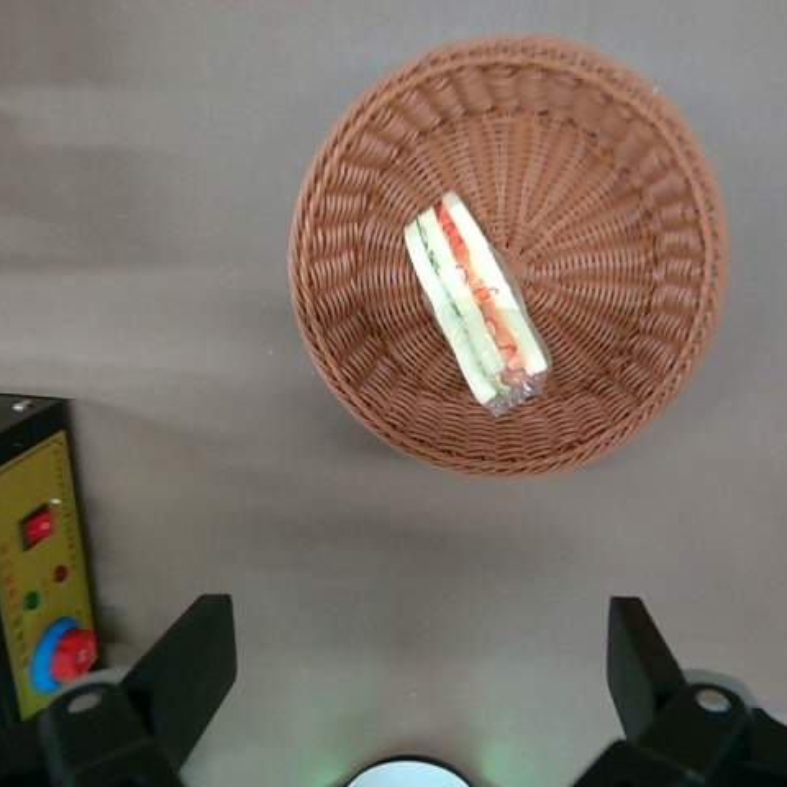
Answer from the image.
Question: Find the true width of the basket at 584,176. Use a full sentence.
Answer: Width-wise, the basket at 584,176 comes in at 28.9 cm.

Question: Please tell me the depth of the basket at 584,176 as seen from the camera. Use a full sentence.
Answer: The basket at 584,176 appears at a camera distance of 44.4 cm.

